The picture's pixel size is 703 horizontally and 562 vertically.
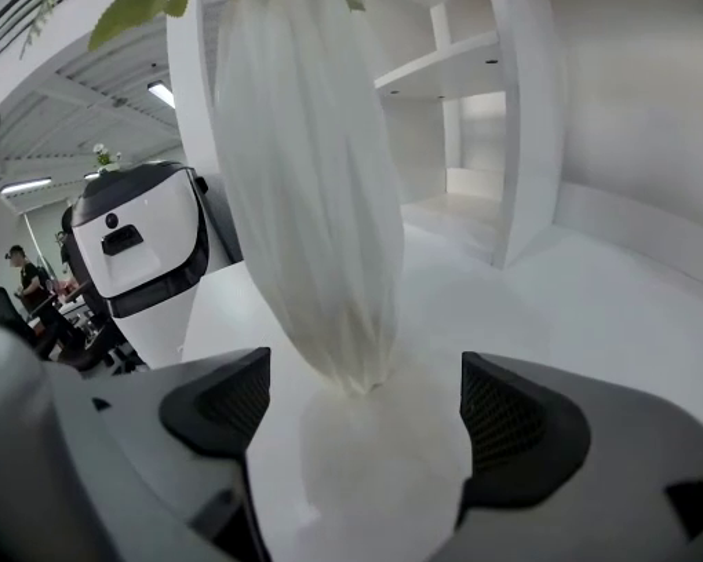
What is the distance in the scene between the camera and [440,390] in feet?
0.394

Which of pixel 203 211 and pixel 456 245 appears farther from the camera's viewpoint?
pixel 203 211

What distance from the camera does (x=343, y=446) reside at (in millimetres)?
106

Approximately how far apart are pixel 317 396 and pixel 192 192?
3.364 ft

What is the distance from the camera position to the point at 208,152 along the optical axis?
994 millimetres

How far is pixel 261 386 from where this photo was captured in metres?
0.079

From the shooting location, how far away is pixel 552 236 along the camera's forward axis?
219 mm

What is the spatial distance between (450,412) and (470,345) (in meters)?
0.053

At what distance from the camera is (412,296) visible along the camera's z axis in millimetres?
198

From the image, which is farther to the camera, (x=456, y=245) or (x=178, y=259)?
(x=178, y=259)

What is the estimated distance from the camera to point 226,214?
122.7 centimetres

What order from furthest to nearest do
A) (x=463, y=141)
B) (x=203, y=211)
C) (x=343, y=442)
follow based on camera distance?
1. (x=203, y=211)
2. (x=463, y=141)
3. (x=343, y=442)

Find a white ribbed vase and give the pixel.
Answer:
(308, 157)

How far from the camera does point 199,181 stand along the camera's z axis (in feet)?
2.852

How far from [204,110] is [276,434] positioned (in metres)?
1.573

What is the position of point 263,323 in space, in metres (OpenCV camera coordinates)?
(-0.093, 0.046, 0.215)

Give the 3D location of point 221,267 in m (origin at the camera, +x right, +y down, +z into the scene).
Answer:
(-0.581, -0.048, 0.849)

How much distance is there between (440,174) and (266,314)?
487mm
